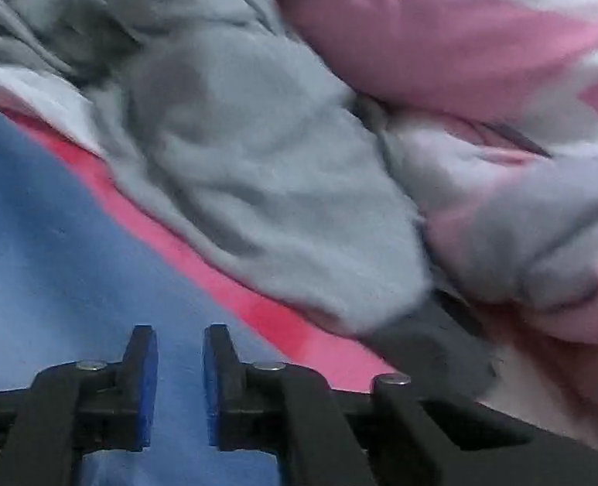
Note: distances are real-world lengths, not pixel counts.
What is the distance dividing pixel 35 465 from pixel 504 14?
0.398 meters

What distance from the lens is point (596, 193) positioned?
0.337m

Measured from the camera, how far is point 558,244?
33.6 centimetres

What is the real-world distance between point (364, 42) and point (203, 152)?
6.02 inches

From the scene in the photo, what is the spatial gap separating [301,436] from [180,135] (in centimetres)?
28.9

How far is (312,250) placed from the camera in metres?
0.343

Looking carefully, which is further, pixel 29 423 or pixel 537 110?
pixel 537 110

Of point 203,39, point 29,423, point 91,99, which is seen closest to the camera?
point 29,423

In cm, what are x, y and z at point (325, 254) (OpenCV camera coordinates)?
(1.6, 0.7, 34.6)

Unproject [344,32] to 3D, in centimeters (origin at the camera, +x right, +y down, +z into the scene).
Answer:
(3.7, -15.0, 40.1)

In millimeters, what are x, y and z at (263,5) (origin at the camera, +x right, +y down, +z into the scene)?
(-20, -161, 370)

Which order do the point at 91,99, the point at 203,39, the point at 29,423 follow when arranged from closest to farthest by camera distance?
1. the point at 29,423
2. the point at 203,39
3. the point at 91,99

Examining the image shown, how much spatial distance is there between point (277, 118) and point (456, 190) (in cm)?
14.2

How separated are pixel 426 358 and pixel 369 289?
0.055m

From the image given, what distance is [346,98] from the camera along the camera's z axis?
15.12 inches

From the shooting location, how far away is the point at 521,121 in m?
0.414

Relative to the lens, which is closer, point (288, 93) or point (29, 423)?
point (29, 423)

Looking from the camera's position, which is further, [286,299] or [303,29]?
[303,29]

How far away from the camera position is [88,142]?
14.08 inches

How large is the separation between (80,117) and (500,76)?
0.298 meters

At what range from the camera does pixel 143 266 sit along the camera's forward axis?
0.918ft

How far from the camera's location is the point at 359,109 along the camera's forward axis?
0.439 metres

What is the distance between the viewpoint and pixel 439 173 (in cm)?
40.8
